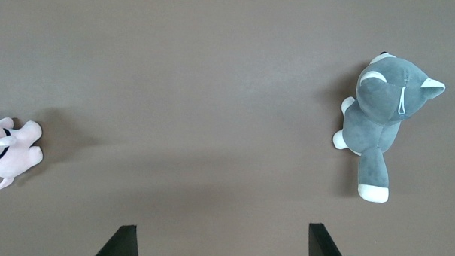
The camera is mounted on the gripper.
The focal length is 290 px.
Q1. To get the tool pointing straight at the grey-and-white plush husky at pixel (383, 123), which way do I go and by how much?
A1. 265 mm right, then 19 mm up

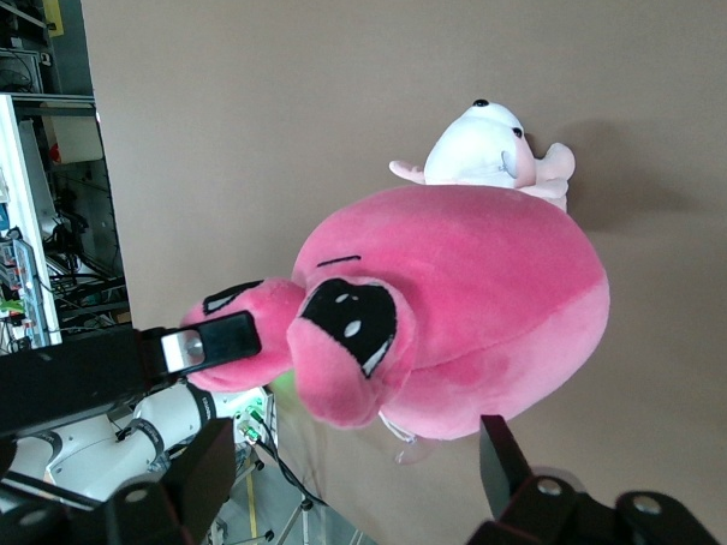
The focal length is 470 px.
Q2. To get the tool pointing straight at the toy at pixel (480, 304), which way do I go and by how much?
A2. 46 mm right, then 40 mm up

